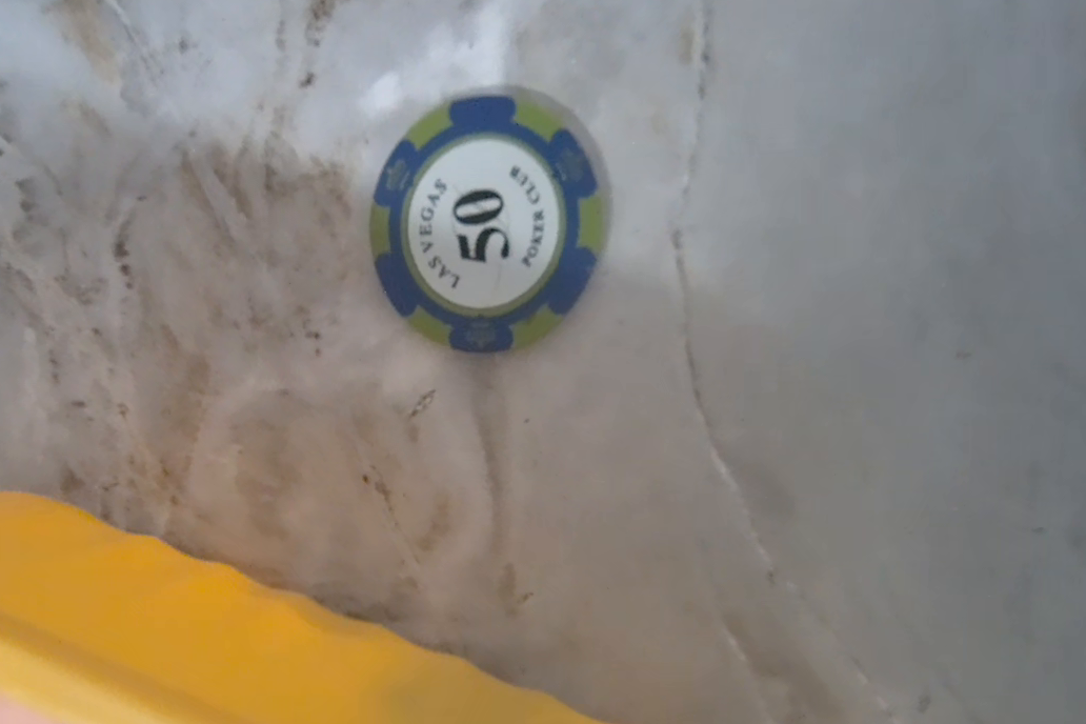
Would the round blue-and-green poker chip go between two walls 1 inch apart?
no

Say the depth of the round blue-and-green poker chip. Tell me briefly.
The estimated depth of the round blue-and-green poker chip from the camera is 4.7 inches.

